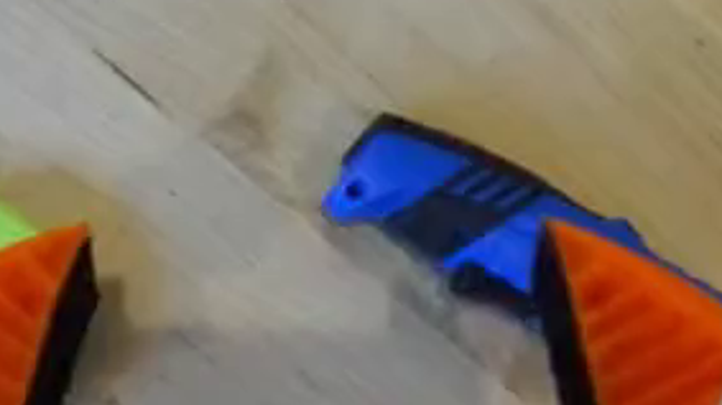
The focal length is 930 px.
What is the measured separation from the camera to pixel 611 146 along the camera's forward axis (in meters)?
0.400

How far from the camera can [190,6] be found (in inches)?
13.71

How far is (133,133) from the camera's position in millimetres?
334

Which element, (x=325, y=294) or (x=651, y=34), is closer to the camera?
(x=325, y=294)

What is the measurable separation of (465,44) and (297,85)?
0.075 m

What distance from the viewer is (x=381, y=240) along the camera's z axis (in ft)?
1.180

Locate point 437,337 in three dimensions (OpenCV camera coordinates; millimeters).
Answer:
(29, 52, 361)

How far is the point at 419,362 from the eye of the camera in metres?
0.357

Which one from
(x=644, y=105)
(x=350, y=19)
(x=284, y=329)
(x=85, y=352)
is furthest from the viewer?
(x=644, y=105)

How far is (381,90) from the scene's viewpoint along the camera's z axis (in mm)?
369

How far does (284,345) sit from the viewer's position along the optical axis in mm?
341

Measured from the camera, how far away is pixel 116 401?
1.042ft

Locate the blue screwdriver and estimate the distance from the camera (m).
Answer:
[486,217], 0.335 m

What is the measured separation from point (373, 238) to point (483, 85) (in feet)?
0.264

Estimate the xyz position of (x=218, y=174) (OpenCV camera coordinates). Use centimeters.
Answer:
(-5.3, -1.0, 34.2)

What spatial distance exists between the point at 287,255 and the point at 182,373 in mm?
57

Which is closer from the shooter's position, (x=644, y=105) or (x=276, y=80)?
(x=276, y=80)

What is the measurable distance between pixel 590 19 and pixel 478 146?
80 mm
